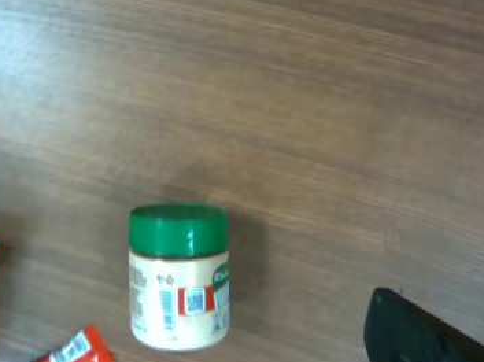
**How much farther forward along the gripper's axis is the red stick packet at pixel (81, 358) than the fingertips? (Unit: cm) Roughly is fine. Don't use digits.**
seventeen centimetres

**How much farther forward along the gripper's axis is the green lid at pixel (176, 229) than the fingertips? (Unit: cm) Roughly is fine. Don't use digits.**
fifteen centimetres

**Lateral shift needed to align the end effector with the red stick packet at pixel (81, 358)? (Unit: cm) Roughly is fine. Don't use digits.**
left eight centimetres

**How far vertically does the red stick packet at pixel (81, 358) sit from the gripper's forward line, in the gripper's own frame? (Unit: cm) Roughly is fine. Don't use digits.**
down twenty-two centimetres

